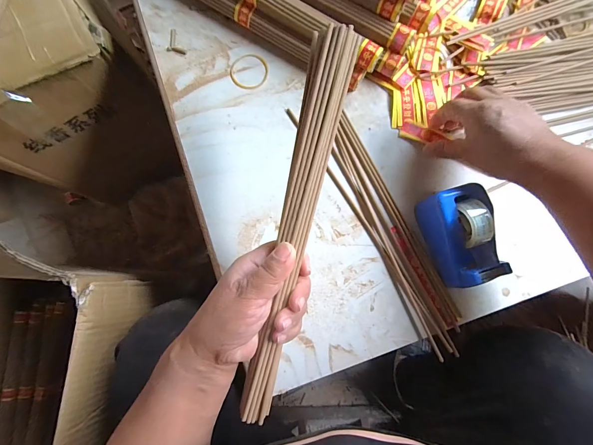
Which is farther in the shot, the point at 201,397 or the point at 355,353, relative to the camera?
the point at 355,353

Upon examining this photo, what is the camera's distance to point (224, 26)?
36.8cm

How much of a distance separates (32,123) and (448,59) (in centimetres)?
57.4

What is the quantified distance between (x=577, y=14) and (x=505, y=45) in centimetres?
10.9

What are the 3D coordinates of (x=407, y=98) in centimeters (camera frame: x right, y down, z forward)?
(13.1, -14.7, 35.9)

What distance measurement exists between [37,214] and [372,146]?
83.6cm

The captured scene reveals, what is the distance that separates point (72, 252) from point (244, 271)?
2.354 feet

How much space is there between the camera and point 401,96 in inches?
14.16

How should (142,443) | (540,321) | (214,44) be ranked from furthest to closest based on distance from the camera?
(540,321), (214,44), (142,443)

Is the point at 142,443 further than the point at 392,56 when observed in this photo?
No

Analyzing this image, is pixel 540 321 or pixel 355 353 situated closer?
pixel 355 353

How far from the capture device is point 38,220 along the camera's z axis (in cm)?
75.7

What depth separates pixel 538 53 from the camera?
0.37 m

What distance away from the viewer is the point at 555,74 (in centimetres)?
35.9

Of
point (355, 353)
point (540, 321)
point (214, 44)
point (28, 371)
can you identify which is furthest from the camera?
point (540, 321)

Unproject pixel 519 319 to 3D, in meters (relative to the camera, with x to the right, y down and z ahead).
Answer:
(0.542, 0.236, 0.737)

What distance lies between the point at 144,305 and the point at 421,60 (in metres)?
0.48

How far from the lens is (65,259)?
0.74 m

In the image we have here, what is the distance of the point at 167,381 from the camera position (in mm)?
238

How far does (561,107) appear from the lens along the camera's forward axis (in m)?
0.36

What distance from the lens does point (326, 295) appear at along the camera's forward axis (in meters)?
0.33

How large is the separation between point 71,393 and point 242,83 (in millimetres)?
392

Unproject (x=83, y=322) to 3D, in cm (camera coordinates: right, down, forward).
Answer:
(-23.4, 11.0, 33.3)
